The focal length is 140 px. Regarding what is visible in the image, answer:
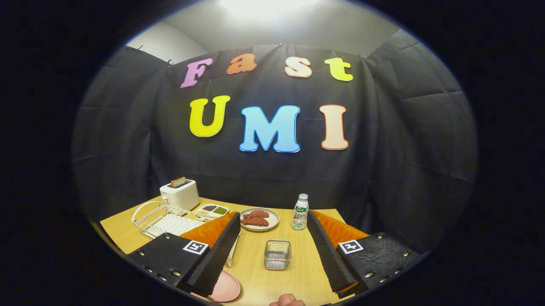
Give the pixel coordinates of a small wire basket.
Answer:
(277, 255)

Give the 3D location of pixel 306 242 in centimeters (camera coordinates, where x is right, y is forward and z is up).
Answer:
(11.4, 42.7, -36.7)

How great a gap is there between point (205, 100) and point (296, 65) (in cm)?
63.7

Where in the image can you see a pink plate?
(228, 287)

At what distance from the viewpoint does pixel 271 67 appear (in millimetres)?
706

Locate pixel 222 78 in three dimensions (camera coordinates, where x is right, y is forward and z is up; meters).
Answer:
(-0.355, 0.728, 0.605)

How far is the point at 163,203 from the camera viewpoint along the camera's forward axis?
0.463m

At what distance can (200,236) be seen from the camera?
8.1 cm

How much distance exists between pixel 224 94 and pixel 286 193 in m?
0.772

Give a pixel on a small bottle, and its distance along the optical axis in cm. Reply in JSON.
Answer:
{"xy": [300, 212], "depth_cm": 49.7}

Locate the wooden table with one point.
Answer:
(298,272)

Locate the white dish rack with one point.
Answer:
(163, 220)

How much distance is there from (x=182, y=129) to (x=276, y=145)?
64.3 cm

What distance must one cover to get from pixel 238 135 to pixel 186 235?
2.363 feet

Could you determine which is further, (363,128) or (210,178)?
(210,178)

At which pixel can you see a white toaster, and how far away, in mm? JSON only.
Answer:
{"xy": [179, 194], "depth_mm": 518}

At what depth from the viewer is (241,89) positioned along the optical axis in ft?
2.391

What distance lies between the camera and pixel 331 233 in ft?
0.303

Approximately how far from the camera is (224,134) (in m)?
0.754

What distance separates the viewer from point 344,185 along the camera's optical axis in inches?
28.68

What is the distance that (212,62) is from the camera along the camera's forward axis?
2.353 feet

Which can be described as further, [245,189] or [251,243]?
[245,189]
